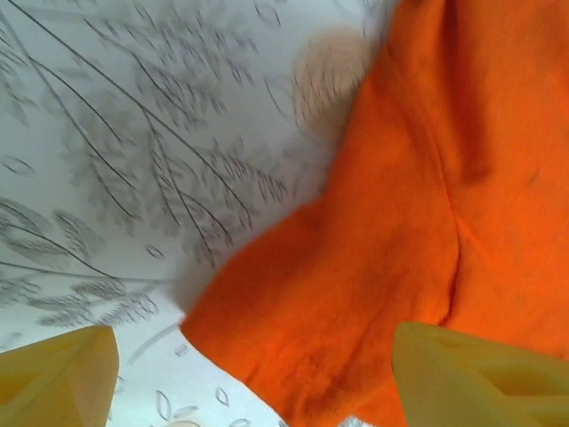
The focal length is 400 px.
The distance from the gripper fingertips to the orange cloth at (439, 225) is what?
78 millimetres
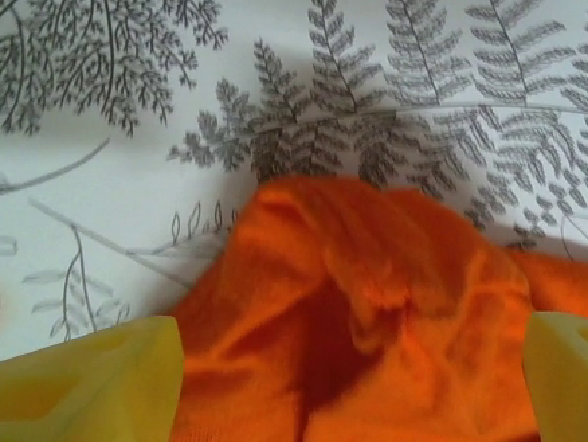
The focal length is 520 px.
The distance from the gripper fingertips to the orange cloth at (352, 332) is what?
11 millimetres
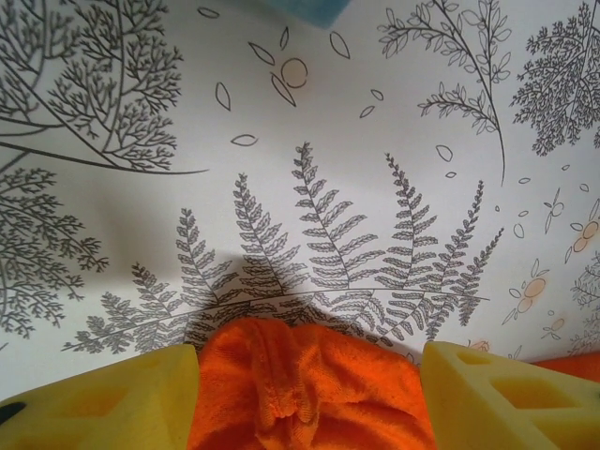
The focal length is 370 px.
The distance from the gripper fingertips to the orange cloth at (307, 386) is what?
32 millimetres
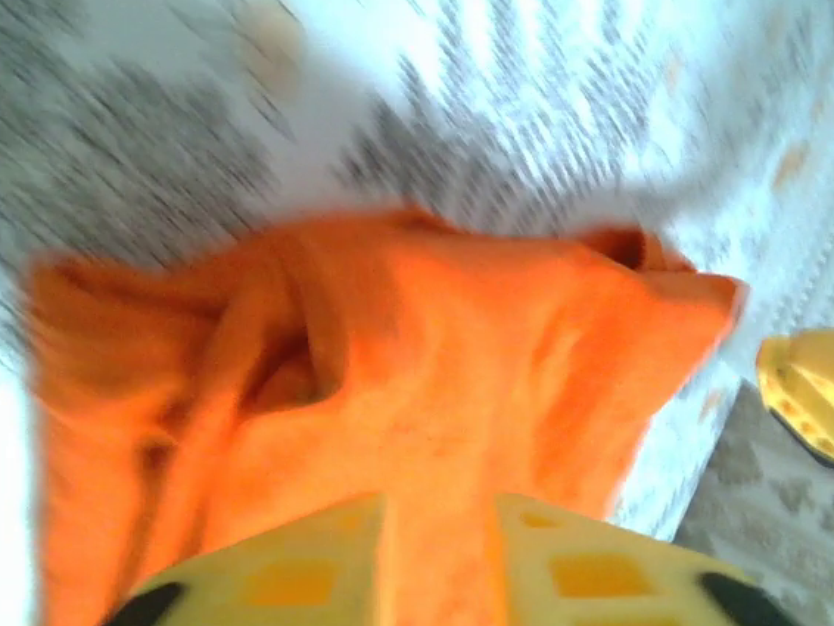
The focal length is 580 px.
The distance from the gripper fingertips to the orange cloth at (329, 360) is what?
35 millimetres
